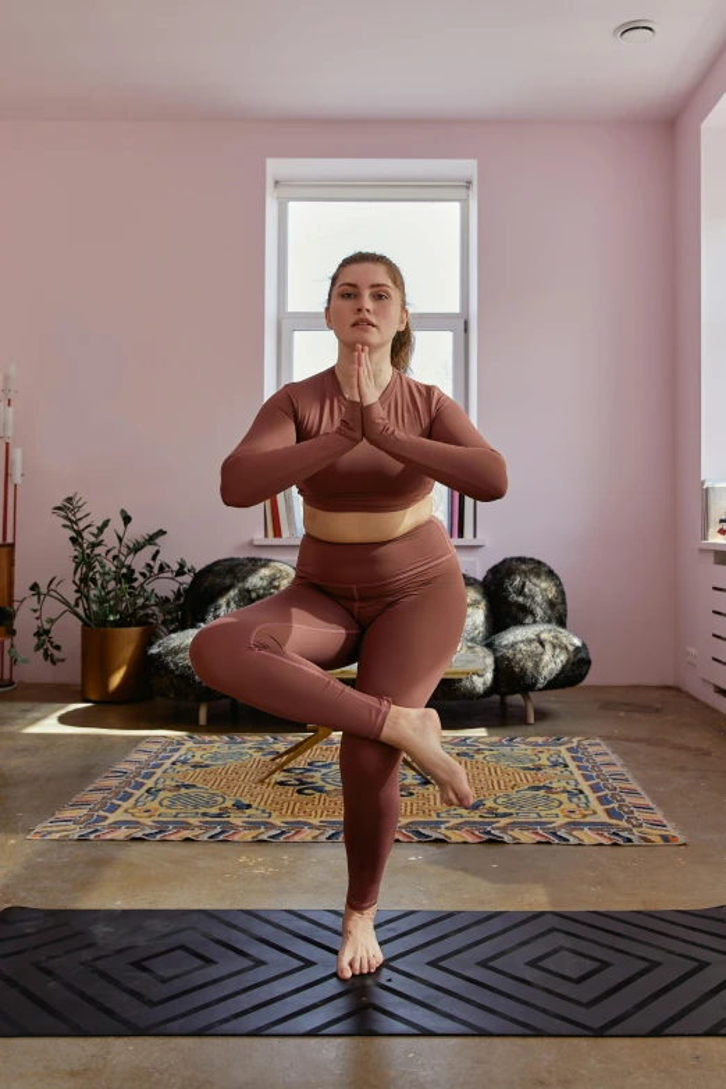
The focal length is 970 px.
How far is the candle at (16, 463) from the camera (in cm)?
541.8
